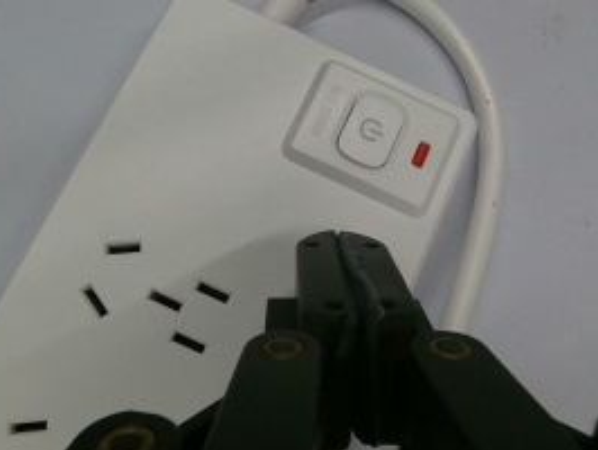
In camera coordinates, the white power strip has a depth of 5 inches.
